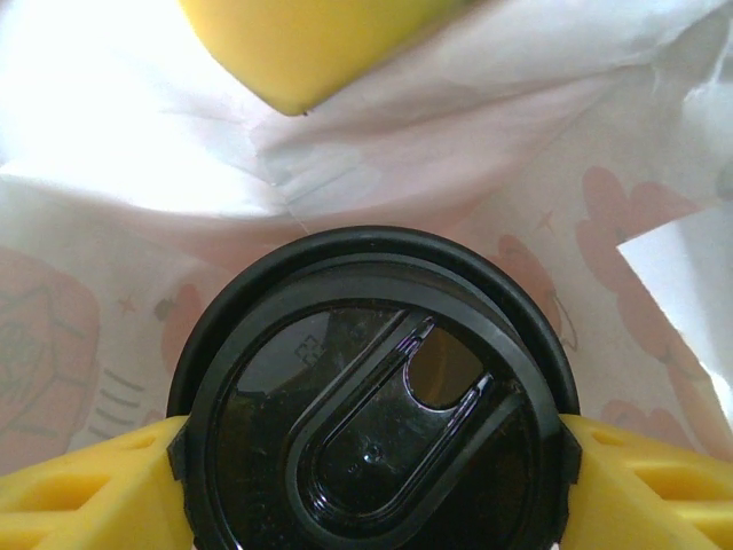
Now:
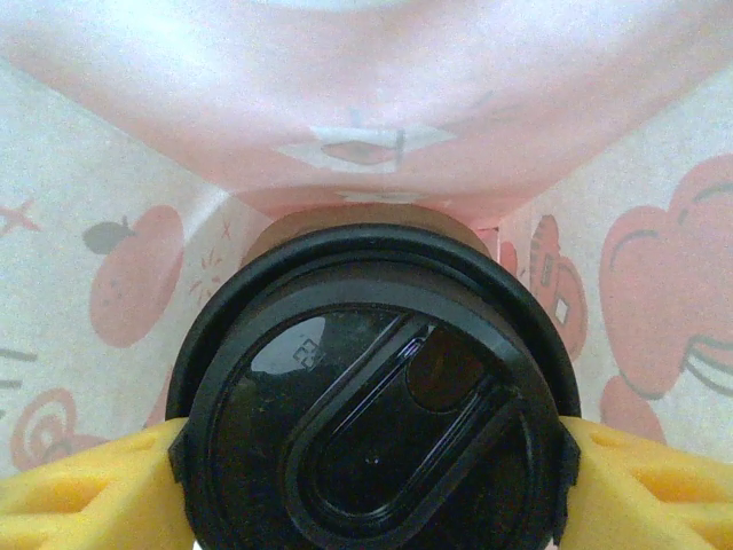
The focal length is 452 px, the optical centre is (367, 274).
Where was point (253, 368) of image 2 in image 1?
moved
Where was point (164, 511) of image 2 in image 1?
on the gripper
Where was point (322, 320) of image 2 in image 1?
moved
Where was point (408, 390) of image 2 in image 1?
moved
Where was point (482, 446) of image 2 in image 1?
moved
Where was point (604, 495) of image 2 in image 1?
on the gripper
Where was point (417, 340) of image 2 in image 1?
moved
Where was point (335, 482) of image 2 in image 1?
moved
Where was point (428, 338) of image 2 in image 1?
moved
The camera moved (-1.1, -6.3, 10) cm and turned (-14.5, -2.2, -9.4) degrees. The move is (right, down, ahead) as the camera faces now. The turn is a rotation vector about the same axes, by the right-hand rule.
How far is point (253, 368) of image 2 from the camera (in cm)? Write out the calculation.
Same point in image 1: it moved, so can't triangulate
Depth by eye ≈ 8.2 cm
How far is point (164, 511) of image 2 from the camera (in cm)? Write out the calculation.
Same point in image 1: it moves with the camera, so can't triangulate
Depth by eye ≈ 7.3 cm
